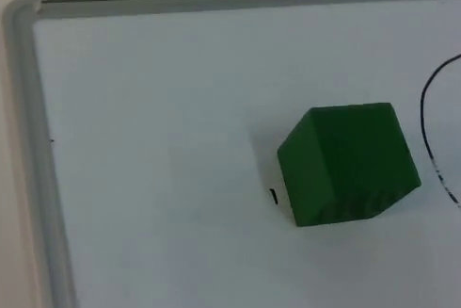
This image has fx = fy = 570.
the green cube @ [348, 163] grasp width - 69mm
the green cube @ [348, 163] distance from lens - 291mm
